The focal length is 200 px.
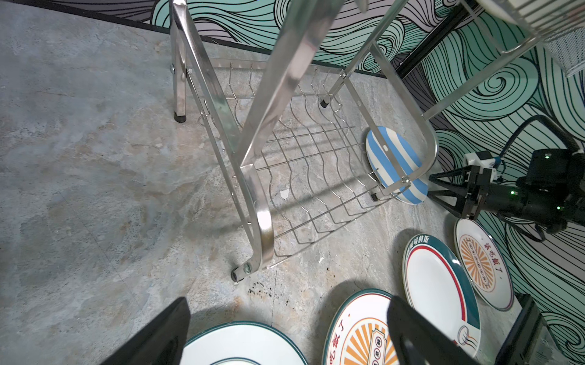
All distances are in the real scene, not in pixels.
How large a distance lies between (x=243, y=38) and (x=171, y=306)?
1.699ft

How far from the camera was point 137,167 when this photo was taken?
0.837 feet

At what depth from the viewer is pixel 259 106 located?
0.104 m

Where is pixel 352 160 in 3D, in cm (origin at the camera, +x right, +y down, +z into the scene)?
(14.0, -5.5, 44.5)

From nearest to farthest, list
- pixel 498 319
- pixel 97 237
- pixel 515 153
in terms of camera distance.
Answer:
pixel 97 237, pixel 498 319, pixel 515 153

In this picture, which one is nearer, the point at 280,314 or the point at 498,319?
the point at 280,314

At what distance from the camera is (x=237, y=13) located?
1.347 ft

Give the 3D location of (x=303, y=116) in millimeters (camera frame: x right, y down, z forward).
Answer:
(30, -138, 427)

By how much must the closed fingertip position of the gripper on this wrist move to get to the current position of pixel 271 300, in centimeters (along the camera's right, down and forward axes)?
(-2.2, 8.5, 17.1)

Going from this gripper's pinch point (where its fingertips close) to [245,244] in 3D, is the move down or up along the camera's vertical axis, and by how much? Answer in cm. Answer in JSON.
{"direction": "down", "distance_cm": 2.1}

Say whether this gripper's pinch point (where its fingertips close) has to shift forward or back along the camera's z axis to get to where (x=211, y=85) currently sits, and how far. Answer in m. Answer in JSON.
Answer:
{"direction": "forward", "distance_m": 0.068}

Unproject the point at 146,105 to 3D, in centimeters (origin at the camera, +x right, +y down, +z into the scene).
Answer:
(-20.2, -11.0, 29.1)

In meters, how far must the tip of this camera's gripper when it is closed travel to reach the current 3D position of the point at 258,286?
0.187

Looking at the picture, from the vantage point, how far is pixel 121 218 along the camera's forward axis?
0.229m

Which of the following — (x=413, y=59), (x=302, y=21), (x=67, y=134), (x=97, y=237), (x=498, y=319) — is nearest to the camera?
(x=302, y=21)

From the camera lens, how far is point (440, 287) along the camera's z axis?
1.356 ft

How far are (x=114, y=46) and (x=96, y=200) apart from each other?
23.0 cm

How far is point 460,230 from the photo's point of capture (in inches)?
19.99

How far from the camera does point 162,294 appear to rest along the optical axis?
0.219m

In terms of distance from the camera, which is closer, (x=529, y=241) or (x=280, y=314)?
(x=280, y=314)

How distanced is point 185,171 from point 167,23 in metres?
0.296

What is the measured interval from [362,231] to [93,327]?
372 mm

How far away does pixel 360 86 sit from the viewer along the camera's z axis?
59.5cm

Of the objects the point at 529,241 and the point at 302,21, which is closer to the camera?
the point at 302,21

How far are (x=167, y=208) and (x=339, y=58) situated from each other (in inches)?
23.66

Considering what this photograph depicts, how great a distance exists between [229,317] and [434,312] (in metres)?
0.378

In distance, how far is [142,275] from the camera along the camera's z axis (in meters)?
0.218
